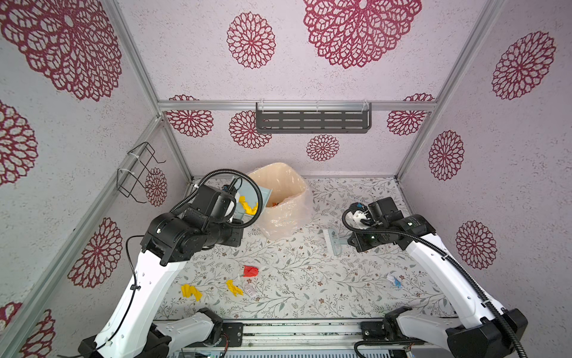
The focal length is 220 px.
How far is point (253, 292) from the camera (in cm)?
84.0
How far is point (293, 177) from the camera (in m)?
0.904
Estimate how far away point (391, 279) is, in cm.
86.3
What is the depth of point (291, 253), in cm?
95.0
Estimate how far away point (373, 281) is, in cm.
88.5
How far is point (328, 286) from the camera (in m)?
0.868
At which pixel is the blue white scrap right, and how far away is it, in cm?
(392, 279), 86.9 cm
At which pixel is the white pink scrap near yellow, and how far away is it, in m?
(250, 289), 0.848 m
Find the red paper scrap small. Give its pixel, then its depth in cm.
(248, 271), 88.9 cm
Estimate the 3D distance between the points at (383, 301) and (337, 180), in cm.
63.3
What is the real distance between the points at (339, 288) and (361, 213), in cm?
34.8
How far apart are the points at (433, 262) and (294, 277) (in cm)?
53.7
